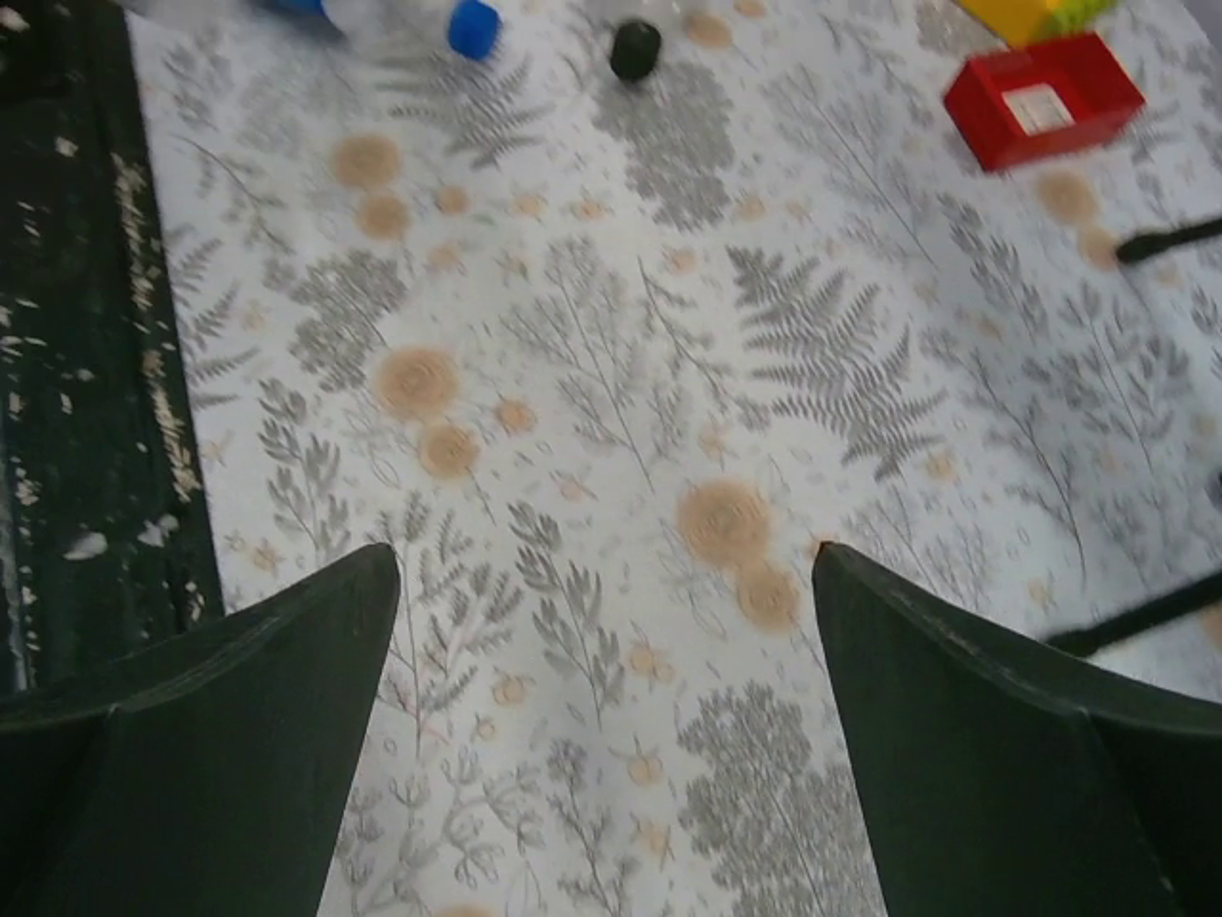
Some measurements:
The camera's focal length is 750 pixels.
State which way the red tray at <1054, 96> must move sideways for it to be horizontally centred in the photo.
A: left
B: right
-> A
Which horizontal direction does the red tray at <1054, 96> take toward the blue cap at <472, 33> in this image, right or left?
A: left
B: right
-> A
